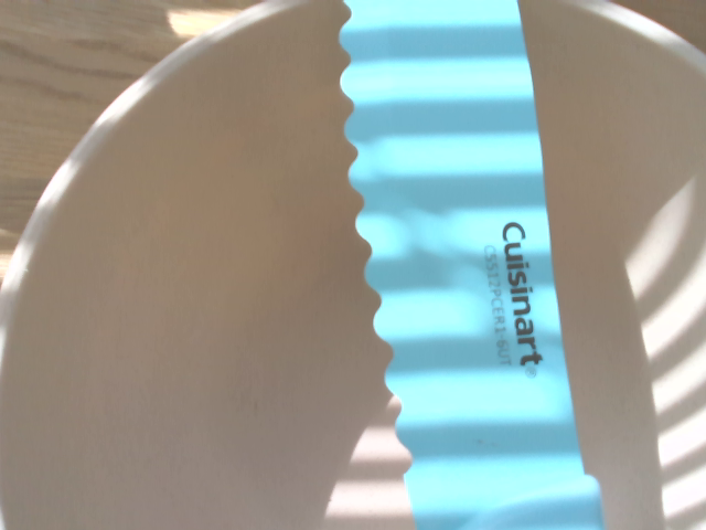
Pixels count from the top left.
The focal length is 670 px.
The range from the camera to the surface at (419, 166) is 0.145m.
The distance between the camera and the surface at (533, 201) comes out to 0.146m.
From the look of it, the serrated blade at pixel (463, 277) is 0.142m from the camera.
